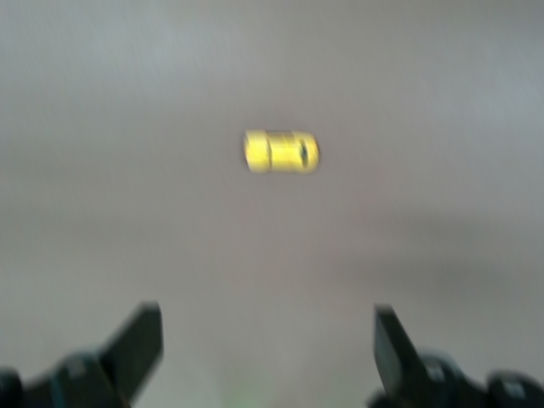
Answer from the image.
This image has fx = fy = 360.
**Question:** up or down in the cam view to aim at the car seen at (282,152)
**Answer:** up

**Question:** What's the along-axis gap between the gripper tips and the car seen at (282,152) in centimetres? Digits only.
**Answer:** 36.2

